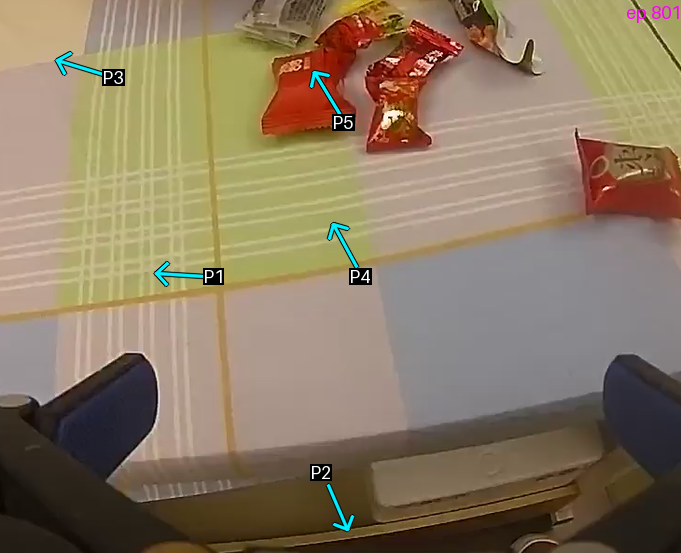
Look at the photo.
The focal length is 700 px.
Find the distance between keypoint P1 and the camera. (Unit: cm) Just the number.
32

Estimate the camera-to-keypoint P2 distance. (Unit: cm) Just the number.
78

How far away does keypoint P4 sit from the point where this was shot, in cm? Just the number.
33

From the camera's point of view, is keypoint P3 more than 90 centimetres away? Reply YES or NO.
NO.

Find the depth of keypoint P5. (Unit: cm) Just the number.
35

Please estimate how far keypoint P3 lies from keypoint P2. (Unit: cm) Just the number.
61

